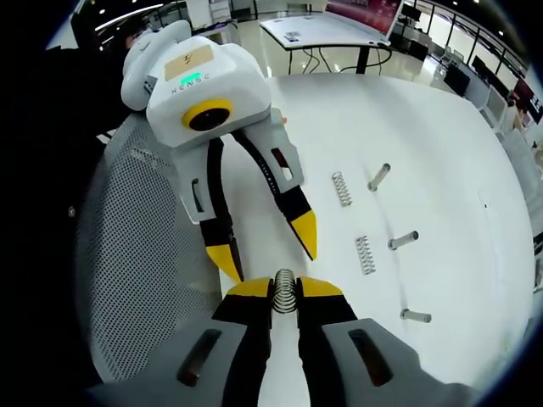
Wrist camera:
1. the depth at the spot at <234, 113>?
around 3.6 inches
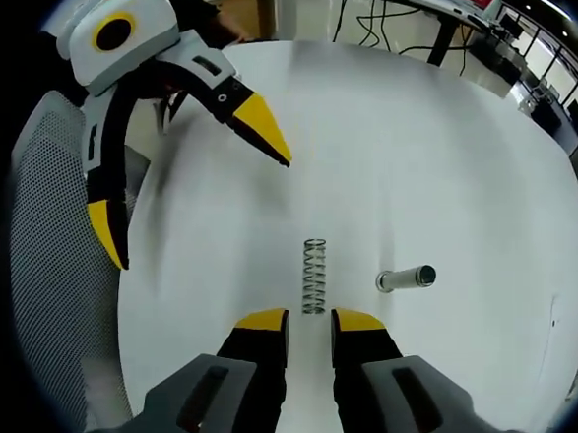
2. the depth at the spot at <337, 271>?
around 5.4 inches
